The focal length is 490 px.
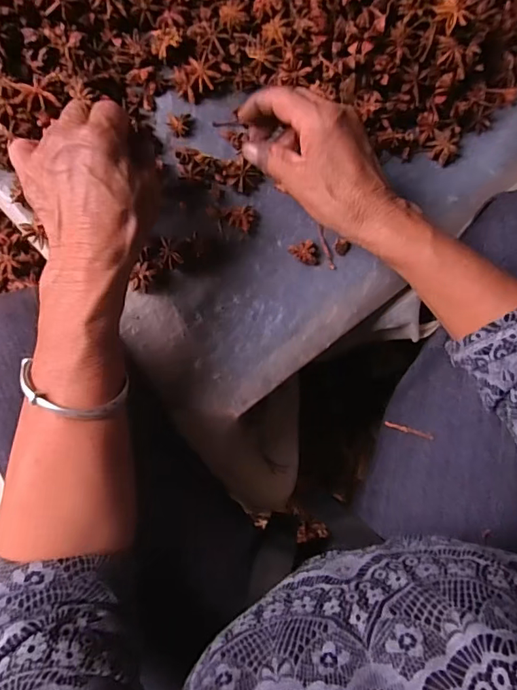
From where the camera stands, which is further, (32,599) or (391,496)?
(391,496)

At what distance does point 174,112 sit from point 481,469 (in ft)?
1.280

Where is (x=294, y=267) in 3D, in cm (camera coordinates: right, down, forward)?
(3.0, -6.6, 42.0)

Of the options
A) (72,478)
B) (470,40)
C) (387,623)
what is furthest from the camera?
(470,40)

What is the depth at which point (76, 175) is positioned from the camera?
0.987ft

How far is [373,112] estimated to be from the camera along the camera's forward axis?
16.13 inches

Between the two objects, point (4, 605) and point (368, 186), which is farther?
point (368, 186)

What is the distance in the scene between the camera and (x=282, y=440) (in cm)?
53.3

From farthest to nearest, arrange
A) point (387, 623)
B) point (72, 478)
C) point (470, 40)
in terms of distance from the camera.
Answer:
1. point (470, 40)
2. point (72, 478)
3. point (387, 623)

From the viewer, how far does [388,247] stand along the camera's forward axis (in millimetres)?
329

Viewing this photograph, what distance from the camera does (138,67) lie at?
40.8 centimetres

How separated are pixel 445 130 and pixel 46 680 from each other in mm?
489

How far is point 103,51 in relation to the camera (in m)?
0.408

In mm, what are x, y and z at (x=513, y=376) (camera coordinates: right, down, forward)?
(163, 20, 315)

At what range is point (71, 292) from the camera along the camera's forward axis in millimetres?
307

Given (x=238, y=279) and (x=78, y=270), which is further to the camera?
(x=238, y=279)

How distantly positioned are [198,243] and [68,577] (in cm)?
25.7

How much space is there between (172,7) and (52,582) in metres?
0.443

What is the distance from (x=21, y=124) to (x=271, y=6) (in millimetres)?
223

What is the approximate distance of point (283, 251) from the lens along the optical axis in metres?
0.421

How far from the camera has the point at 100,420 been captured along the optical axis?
31.0 cm

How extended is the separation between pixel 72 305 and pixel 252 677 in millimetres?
229

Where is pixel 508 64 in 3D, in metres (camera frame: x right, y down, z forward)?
(0.218, -0.245, 0.430)
